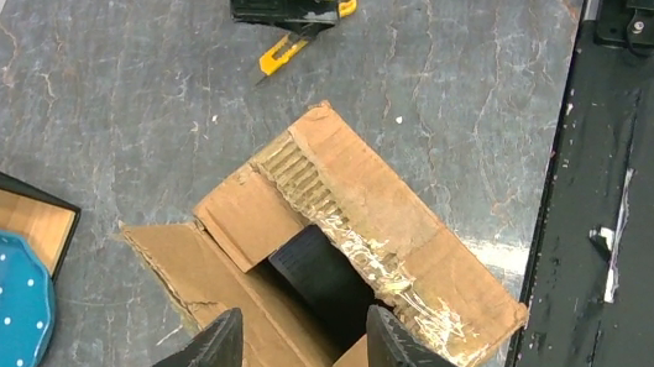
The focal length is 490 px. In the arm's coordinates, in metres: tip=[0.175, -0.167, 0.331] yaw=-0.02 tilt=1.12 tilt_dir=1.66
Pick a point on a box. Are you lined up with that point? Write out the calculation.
Box: at (317, 174)
Spot straight below the gripper: (383, 350)
Offset right in the image ≈ -0.017 m
Offset up in the image ≈ 0.090 m
Image right, in the arm's axes = (cos(yaw), sin(yaw)) = (cos(-0.02), sin(-0.02)) = (1.000, -0.020)
Image up, in the arm's axes = (-sin(yaw), cos(yaw)) = (0.020, 1.000)
Move = offset right × image right + offset up × image up = -0.017 × (1.000, -0.020) + 0.090 × (0.020, 1.000) = (-0.015, 0.090) m
Target = tip + move = (0.175, -0.167) + (-0.015, 0.090) = (0.160, -0.077) m
Distance to move = √((-0.015)² + 0.090²) = 0.091 m
Lined up (within 0.02 m)? 0.091 ≥ 0.02, so no
